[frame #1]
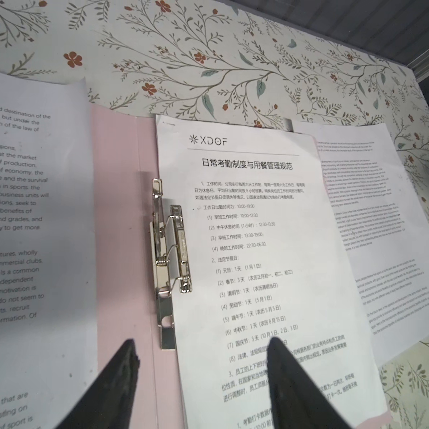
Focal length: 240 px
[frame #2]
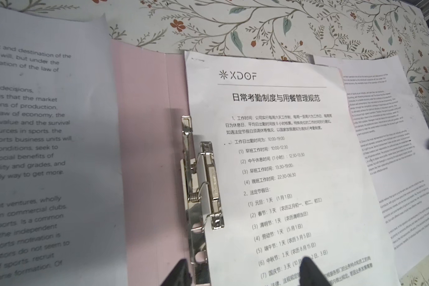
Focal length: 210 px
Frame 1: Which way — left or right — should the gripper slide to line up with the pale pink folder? Left
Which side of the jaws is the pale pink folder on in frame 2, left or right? Left
